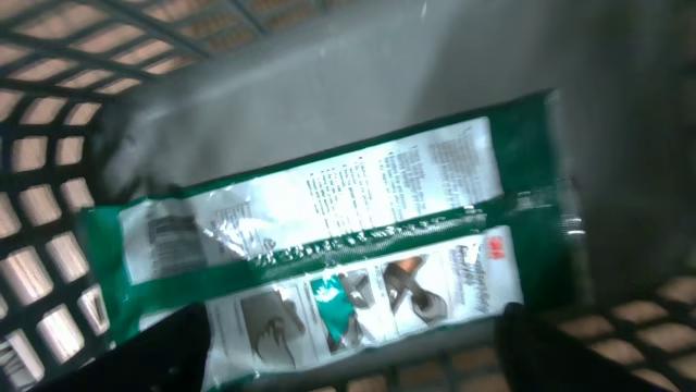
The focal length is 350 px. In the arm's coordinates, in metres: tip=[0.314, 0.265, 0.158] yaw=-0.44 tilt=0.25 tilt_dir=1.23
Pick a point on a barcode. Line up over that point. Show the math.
Barcode: at (175, 237)
Going straight down, the gripper lands at: (354, 207)
Offset right in the image ~ -0.111 m
Offset up in the image ~ -0.019 m
Image right, in the arm's axes = (cos(yaw), sin(yaw)) = (cos(-0.44), sin(-0.44)) = (0.905, -0.426)
Image up, in the arm's axes = (-sin(yaw), cos(yaw)) = (0.426, 0.905)
Move = offset right * image right + offset up * image up = -0.111 * (0.905, -0.426) + (-0.019) * (0.426, 0.905) = (-0.109, 0.030) m
Goal = tip + move = (0.314, 0.265) + (-0.109, 0.030) = (0.205, 0.295) m
Distance to move = sqrt((-0.109)**2 + 0.030**2) = 0.113 m
Already lined up (within 0.02 m)? 0.113 >= 0.02, so no
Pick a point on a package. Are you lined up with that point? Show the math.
Package: at (365, 244)
Going straight down, the gripper lands at: (354, 207)
Offset right in the image ~ 0.008 m
Offset up in the image ~ -0.024 m
Image right, in the arm's axes = (cos(yaw), sin(yaw)) = (cos(-0.44), sin(-0.44)) = (0.905, -0.426)
Image up, in the arm's axes = (-sin(yaw), cos(yaw)) = (0.426, 0.905)
Move = offset right * image right + offset up * image up = 0.008 * (0.905, -0.426) + (-0.024) * (0.426, 0.905) = (-0.003, -0.025) m
Goal = tip + move = (0.314, 0.265) + (-0.003, -0.025) = (0.311, 0.240) m
Distance to move = sqrt((-0.003)**2 + (-0.025)**2) = 0.025 m
Lined up (within 0.02 m)? 0.025 >= 0.02, so no
